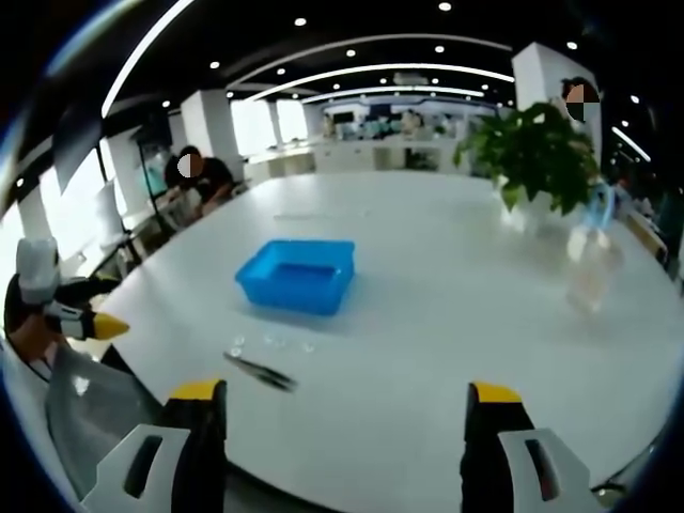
1. Guess how far the spot at (504, 202) is from the lens. Measure in millimetres. A rough figure will do. Use a full sentence.
The photo places the spot at (504, 202) at a depth of 405 mm.
2. Guess how far the spot at (387, 198) is from the lens. Measure in millimetres. A rough figure will do. Use a full sentence.
The photo places the spot at (387, 198) at a depth of 679 mm.
3. Guess how far the spot at (347, 115) is from the lens. Measure in millimetres. A rough figure will do. Use a full sentence.
The photo places the spot at (347, 115) at a depth of 4087 mm.
